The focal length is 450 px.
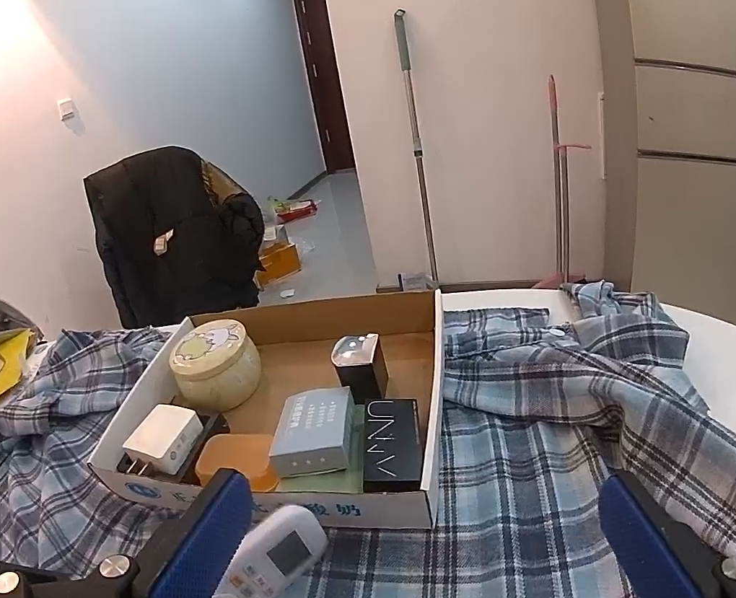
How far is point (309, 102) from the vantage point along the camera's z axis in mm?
4140

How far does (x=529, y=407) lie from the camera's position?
268mm

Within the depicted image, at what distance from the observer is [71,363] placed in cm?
41.7

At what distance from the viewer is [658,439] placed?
188 mm

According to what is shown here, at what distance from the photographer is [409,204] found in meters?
1.709

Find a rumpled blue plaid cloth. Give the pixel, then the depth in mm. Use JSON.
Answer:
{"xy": [496, 589], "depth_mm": 174}

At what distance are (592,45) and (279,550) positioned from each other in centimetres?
164.5

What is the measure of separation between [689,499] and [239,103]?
3.463m

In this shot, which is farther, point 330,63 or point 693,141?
point 330,63

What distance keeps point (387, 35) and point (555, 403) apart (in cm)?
154.8

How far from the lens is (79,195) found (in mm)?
1745

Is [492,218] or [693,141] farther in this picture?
[492,218]

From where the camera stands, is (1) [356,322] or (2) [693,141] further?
(2) [693,141]

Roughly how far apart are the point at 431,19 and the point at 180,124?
1.754m

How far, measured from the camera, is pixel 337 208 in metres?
3.337

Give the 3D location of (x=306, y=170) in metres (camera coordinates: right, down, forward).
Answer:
(-0.600, -1.222, 4.080)

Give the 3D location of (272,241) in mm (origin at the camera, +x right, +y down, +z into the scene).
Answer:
(-516, -314, 2344)

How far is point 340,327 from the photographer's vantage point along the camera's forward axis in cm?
37.7

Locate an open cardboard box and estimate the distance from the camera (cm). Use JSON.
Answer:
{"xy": [435, 416], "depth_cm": 23.3}
